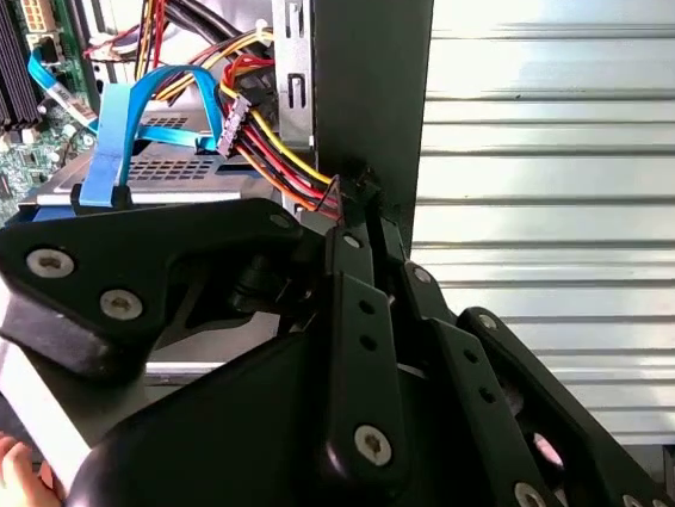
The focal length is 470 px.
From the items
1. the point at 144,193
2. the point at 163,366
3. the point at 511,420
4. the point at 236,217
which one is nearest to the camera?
the point at 511,420

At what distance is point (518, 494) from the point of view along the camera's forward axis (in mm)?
68

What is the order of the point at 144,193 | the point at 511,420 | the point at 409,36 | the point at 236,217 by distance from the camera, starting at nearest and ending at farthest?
the point at 511,420 → the point at 236,217 → the point at 409,36 → the point at 144,193

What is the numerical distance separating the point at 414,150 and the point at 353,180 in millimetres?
25

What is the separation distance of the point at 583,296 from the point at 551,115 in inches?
6.93

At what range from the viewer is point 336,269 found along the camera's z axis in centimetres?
10.7

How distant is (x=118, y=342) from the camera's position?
0.065m

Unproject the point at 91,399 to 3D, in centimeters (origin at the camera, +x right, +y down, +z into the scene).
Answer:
(-3.5, 2.0, 6.5)

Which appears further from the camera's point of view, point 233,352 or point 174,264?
point 233,352

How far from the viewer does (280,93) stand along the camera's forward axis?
15.9 cm

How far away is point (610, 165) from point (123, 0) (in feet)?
1.179

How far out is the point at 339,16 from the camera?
143mm

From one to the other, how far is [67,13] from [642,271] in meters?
0.478

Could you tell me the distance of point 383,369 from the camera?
0.079 meters

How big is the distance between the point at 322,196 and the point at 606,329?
39.2 centimetres

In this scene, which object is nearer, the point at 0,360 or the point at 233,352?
the point at 0,360

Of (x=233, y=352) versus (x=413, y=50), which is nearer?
(x=413, y=50)

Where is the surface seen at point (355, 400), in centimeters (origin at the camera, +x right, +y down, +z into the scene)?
(0.3, 2.2, 7.0)

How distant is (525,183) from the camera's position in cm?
36.6

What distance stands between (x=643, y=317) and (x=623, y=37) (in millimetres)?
257

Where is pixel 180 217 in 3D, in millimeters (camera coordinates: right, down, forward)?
(-32, -7, 94)

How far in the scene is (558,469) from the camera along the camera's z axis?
95 mm

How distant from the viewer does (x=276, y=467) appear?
0.063 meters
